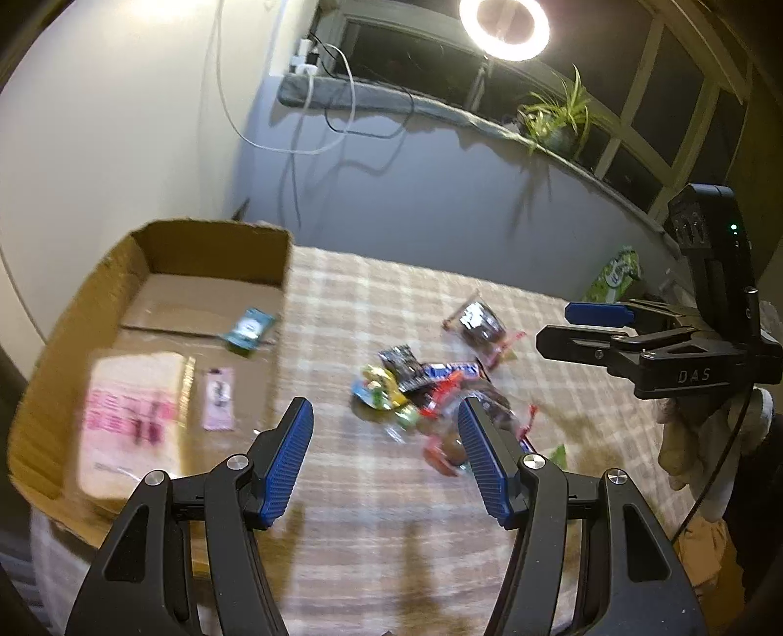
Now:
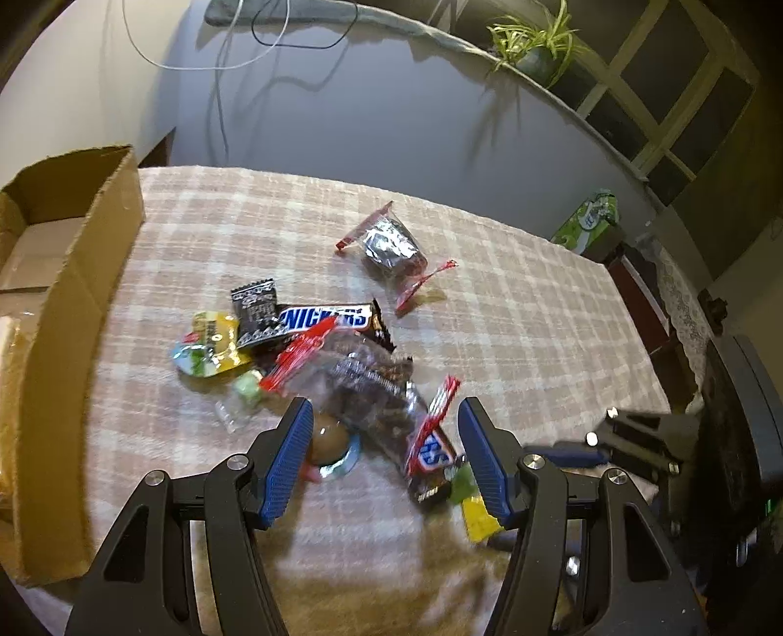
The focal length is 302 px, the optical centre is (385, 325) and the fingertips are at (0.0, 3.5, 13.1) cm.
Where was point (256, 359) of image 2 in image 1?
[410, 399]
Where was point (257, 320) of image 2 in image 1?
[411, 372]
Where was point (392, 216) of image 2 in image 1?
[480, 300]
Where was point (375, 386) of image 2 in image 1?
[496, 411]
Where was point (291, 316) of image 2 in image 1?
[431, 370]
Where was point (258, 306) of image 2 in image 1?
[409, 363]
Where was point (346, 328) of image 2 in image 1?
[468, 378]
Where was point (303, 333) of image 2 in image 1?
[443, 381]
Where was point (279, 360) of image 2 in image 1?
[433, 398]
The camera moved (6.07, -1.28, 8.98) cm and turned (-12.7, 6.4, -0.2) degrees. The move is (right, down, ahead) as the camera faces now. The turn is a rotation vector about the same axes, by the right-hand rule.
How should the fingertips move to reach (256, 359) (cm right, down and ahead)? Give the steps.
In image 1: (410, 399)
Lens distortion: too large to triangulate
Depth by eye ~ 14.4 cm
Right of the camera ~ -6.7 cm
Down from the camera ~ 1.8 cm
Offset = (right, down, depth) - fingertips = (-6.7, 1.8, 14.4) - (0.0, 3.5, 13.1) = (-6.7, -1.7, 1.3) cm
If I closed now, would that point be between the fingertips? no
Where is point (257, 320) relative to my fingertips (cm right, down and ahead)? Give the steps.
In image 1: (411, 372)
Lens distortion: small
Without the rotation = (411, 372) rotated by (12.7, -6.4, 0.2) degrees = (377, 305)
Disparity in x = 377 - 257 = 120 px
Pixels from centre = 377 - 385 = -8 px
Depth = (focal length * move right - pixels from centre * move ahead) / disparity = (302 * 6.07 - (-8) * 8.98) / 120 = (1833.14 - (-71.84)) / 120 = 1904.98 / 120 = 15.9 cm
Right of the camera ~ -7.2 cm
Down from the camera ~ -0.3 cm
Offset = (right, down, depth) - fingertips = (-7.2, -0.3, 15.9) - (0.0, 3.5, 13.1) = (-7.2, -3.8, 2.8) cm
If I closed now, would that point be between the fingertips? no
